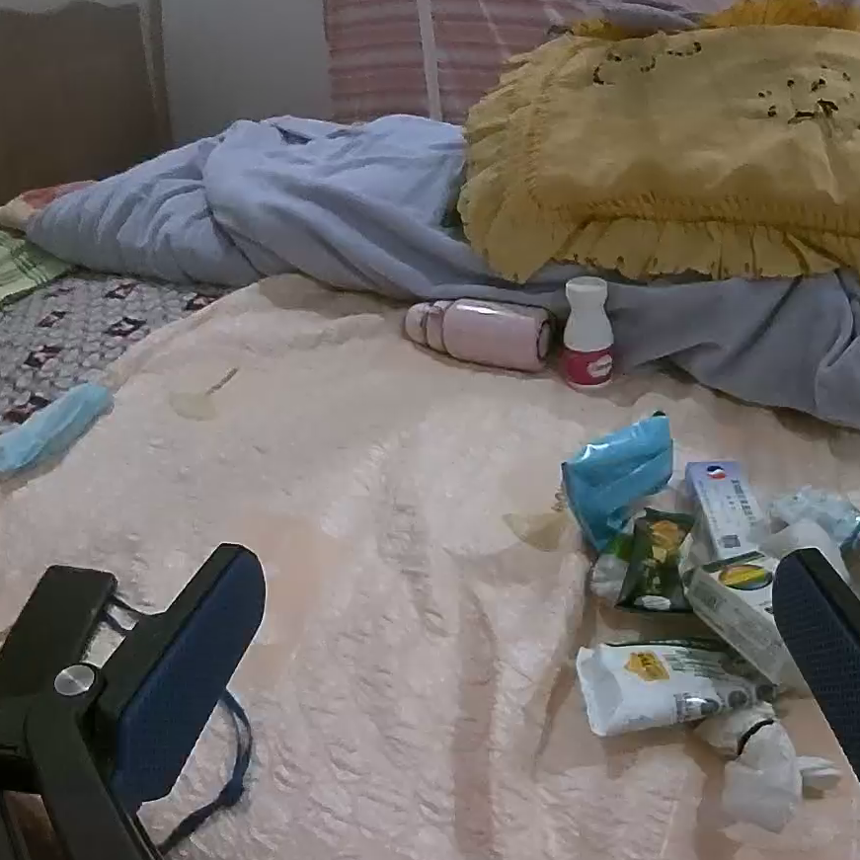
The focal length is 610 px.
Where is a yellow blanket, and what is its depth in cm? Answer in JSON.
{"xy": [764, 159], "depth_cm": 49.7}
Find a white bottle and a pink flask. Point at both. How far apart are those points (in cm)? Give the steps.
White bottle: at (588, 333), depth ≈ 59.7 cm
Pink flask: at (479, 333), depth ≈ 63.8 cm
Difference in the image plane ≈ 11.1 cm
Depth difference = 63.8 - 59.7 = 4.1 cm
Distance = sqrt(difference in the image plane^2 + depth difference^2) = sqrt(11.1^2 + 4.1^2) = 11.8 cm
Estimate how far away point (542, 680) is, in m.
0.32
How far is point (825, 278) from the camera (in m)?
0.50
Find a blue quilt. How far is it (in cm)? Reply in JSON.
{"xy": [329, 217], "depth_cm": 73.6}
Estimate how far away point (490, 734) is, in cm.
29.4
